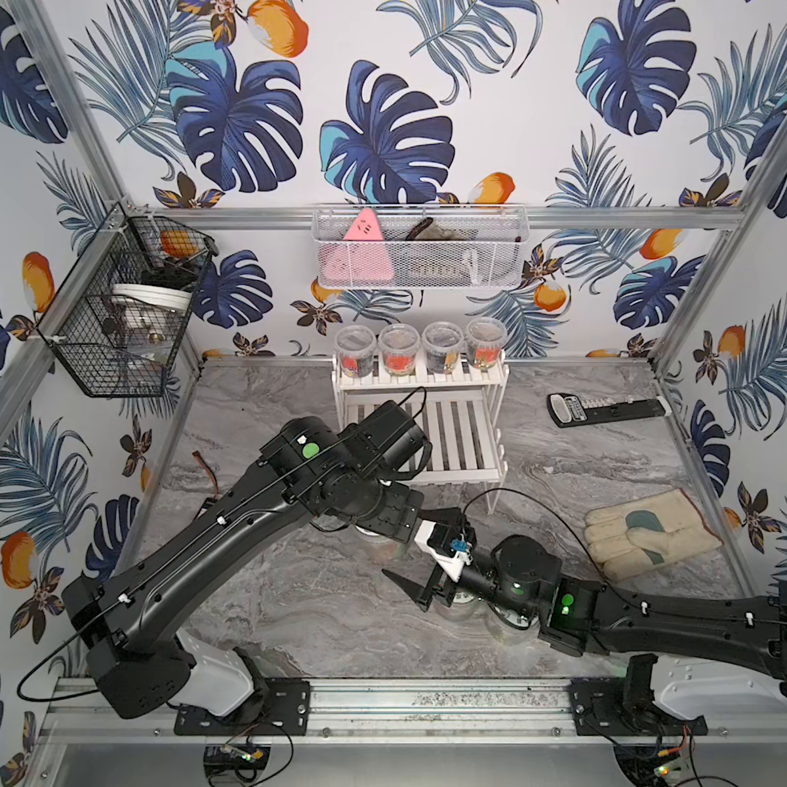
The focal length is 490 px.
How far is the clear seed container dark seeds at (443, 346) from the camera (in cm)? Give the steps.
Edges: (443, 319), (443, 372)
Actual size ≈ 9.0 cm
Size in the image = 372 − 319 = 53 px
Distance = focal length × actual size ÷ size in the image = 490 × 9.0 ÷ 53 = 83.2 cm
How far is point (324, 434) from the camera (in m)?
0.458
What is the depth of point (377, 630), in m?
0.838
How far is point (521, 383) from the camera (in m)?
1.199
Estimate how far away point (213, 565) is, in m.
0.411
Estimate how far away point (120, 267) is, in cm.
96.2
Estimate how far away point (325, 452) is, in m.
0.436
